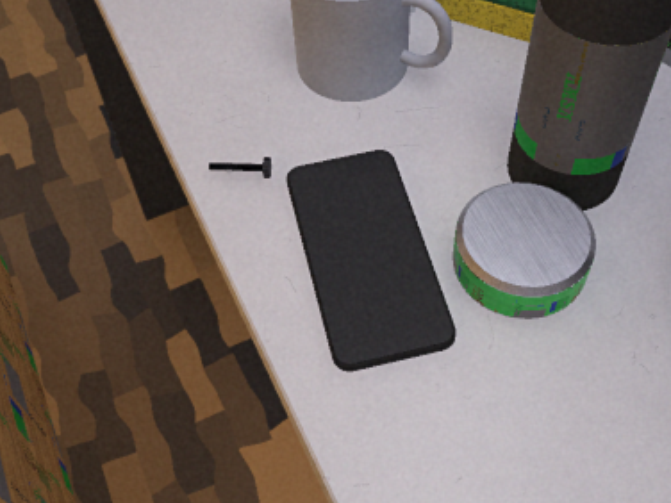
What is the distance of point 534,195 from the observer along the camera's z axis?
1.827 ft

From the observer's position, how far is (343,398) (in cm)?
52.3

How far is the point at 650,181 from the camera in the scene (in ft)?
1.979

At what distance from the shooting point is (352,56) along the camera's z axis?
24.23 inches

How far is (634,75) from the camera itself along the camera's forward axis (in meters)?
0.488

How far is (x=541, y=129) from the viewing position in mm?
541

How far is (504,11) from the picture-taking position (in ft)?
2.186

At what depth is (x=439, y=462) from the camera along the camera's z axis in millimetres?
500

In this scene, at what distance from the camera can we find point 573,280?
0.524 m
